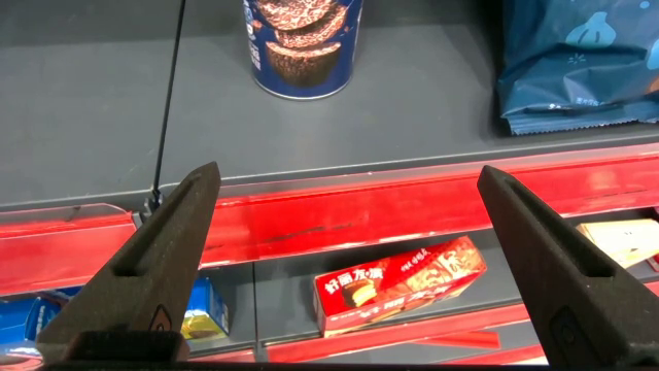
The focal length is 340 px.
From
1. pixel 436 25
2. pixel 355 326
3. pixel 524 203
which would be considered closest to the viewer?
pixel 524 203

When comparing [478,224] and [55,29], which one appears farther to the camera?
[55,29]

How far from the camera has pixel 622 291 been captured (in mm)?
71

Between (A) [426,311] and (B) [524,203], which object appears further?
(A) [426,311]

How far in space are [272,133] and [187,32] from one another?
121 mm

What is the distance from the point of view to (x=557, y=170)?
0.647 feet

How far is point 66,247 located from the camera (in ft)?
0.548

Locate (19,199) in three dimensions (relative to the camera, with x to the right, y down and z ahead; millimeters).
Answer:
(-152, 8, 163)

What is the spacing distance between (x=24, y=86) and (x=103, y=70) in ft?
0.148

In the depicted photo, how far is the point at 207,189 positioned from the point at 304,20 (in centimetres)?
11.5

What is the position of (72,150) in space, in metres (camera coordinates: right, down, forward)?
(-0.140, -0.018, 0.182)

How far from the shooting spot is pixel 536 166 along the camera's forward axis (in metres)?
0.197

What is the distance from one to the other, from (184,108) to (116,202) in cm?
6.9

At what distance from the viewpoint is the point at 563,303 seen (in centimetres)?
7.8

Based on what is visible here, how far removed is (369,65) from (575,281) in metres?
0.197

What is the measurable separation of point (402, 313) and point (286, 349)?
0.610ft

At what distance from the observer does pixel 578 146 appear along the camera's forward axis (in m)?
0.197

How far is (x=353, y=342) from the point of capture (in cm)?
52.4

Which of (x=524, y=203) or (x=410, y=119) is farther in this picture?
(x=410, y=119)

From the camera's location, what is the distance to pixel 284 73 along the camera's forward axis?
20.4 cm

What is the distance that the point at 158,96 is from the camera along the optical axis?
0.688 ft

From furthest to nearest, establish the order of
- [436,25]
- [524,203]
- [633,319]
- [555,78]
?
1. [436,25]
2. [555,78]
3. [524,203]
4. [633,319]

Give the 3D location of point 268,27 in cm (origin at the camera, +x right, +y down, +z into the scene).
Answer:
(-3.3, -8.6, 18.4)
